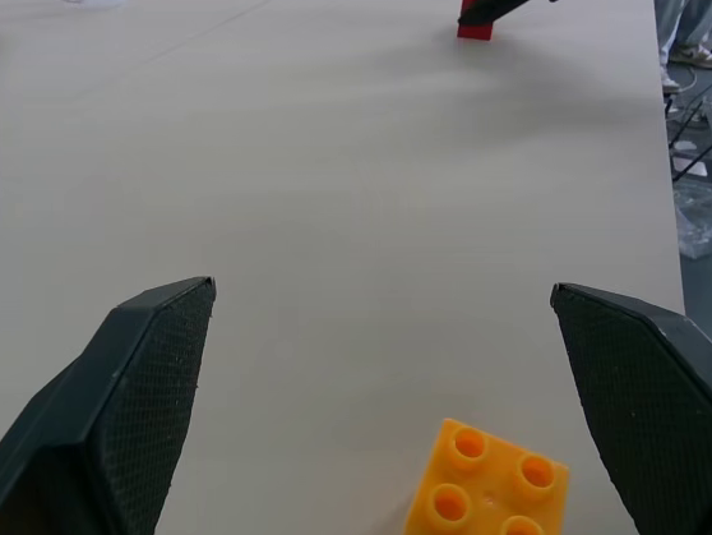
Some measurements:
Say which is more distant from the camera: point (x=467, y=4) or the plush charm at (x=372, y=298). I can't see the plush charm here.
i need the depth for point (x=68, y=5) Looks like 53.8 centimetres.
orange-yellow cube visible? yes
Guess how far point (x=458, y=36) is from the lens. About 46.9 centimetres from the camera.
